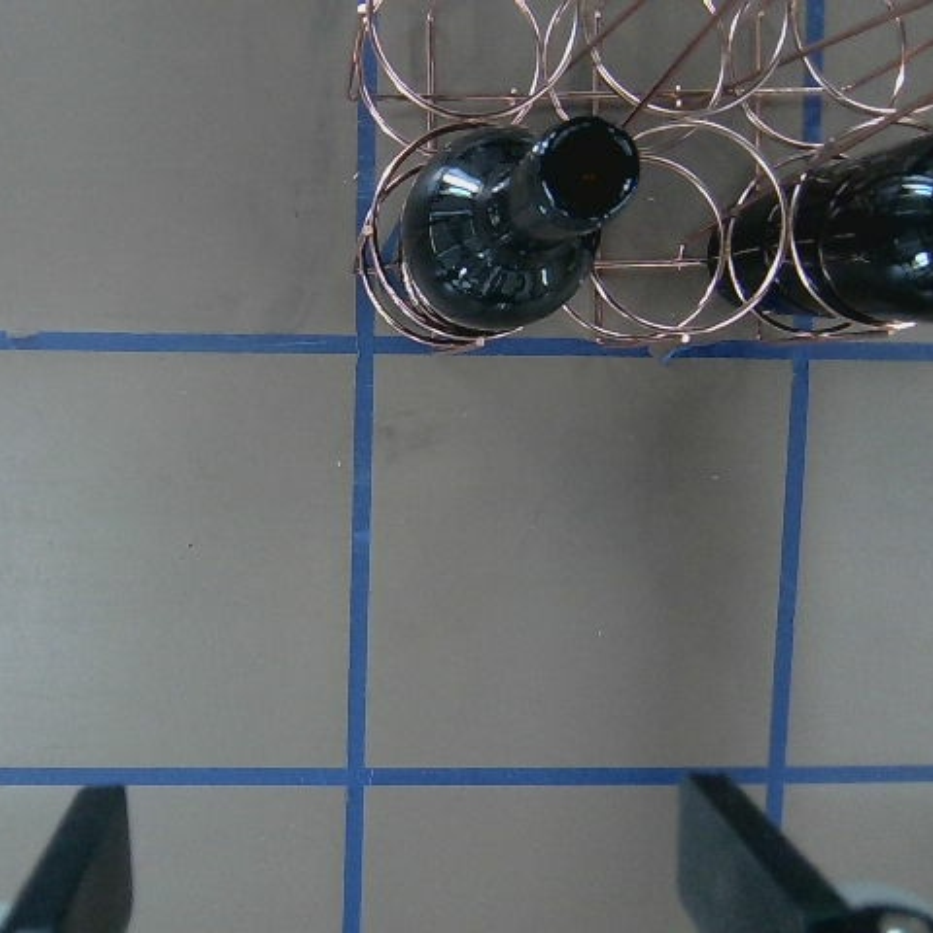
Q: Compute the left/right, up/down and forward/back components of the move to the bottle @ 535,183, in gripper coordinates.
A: right: 4.0 cm; up: 12.4 cm; forward: 8.1 cm
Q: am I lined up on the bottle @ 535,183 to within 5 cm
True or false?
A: false
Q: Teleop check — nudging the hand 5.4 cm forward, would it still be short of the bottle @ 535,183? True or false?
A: true
